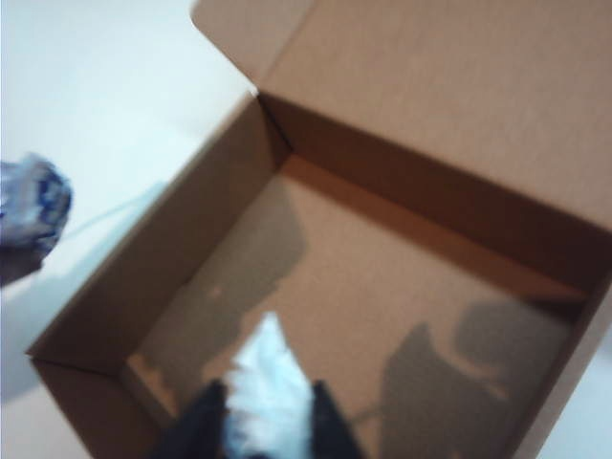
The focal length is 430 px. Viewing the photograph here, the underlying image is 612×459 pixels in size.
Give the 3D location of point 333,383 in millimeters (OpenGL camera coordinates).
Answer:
(11, -80, -223)

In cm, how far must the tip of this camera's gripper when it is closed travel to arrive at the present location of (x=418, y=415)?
13.3

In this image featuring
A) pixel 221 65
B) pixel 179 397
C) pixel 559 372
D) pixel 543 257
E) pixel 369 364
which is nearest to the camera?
pixel 559 372

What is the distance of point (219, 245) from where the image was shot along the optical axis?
28.7 centimetres

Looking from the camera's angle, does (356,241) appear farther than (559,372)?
Yes

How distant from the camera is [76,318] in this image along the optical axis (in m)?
0.23

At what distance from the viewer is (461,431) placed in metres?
0.20

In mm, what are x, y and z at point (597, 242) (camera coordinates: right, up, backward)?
(108, -5, -165)

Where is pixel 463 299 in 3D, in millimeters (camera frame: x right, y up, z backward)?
(76, -36, -219)

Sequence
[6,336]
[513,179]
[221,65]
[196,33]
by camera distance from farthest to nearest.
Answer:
[196,33] → [221,65] → [6,336] → [513,179]

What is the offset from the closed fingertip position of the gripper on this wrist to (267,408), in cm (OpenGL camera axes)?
(-0.2, -0.5, -0.7)

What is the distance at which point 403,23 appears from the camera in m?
0.22

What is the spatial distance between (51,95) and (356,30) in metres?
0.36

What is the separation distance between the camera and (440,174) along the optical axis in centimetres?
19.8

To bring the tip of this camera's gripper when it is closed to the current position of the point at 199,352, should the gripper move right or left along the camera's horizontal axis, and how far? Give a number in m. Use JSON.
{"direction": "left", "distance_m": 0.057}

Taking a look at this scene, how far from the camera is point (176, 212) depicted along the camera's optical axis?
249mm

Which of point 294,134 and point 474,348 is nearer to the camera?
point 474,348

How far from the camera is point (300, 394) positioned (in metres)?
0.10

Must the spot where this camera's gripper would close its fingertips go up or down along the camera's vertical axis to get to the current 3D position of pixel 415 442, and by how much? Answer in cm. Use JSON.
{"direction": "down", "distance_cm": 6.0}

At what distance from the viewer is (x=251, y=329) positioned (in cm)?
25.2

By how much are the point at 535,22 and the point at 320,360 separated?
191 mm

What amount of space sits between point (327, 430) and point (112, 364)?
22.5 cm

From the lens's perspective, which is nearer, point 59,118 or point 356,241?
point 356,241

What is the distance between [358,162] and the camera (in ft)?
0.80

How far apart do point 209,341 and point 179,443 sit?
18.8cm

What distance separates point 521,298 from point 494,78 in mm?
103

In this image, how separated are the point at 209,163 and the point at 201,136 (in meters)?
0.10
